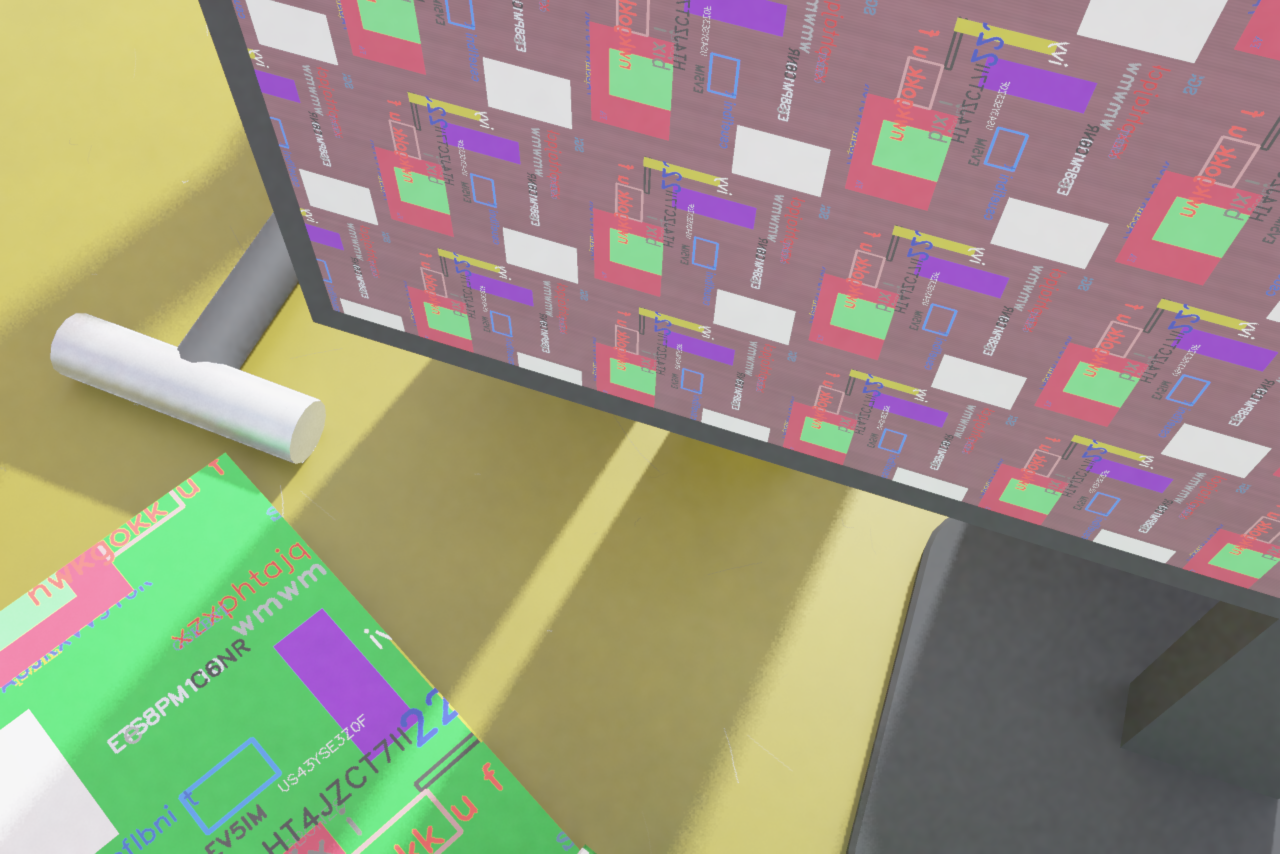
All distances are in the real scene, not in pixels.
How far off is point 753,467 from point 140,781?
0.836 feet

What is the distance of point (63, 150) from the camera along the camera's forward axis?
0.590 meters

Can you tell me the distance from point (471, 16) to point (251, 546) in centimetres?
29.3

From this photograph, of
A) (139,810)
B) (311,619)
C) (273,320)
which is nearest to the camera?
(139,810)

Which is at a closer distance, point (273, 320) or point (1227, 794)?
point (1227, 794)

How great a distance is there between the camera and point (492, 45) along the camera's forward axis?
0.798ft

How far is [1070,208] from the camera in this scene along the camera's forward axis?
229 millimetres

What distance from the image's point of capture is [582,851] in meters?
0.346

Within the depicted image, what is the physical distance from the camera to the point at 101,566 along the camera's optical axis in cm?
47.2

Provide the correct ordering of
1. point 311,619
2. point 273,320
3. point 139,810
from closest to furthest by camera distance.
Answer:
point 139,810
point 311,619
point 273,320

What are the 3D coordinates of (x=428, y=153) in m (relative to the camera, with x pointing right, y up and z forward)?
(-0.047, 0.060, 0.278)

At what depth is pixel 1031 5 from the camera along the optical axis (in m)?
0.196

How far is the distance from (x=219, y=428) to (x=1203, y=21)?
1.324 ft

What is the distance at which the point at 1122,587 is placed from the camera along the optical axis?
0.478 meters

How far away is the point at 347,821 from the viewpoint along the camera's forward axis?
0.427 m

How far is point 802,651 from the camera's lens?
0.473m

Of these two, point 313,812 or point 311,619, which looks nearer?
point 313,812

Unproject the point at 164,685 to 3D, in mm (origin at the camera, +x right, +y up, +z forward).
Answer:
(-170, -92, 450)

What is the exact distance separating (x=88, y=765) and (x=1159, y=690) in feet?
1.202

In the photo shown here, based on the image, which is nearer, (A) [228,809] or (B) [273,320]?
(A) [228,809]

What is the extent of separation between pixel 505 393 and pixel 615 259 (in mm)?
247

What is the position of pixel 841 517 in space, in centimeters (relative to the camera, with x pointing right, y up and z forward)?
(8.0, -3.6, 50.2)

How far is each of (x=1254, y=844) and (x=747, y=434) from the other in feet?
0.821
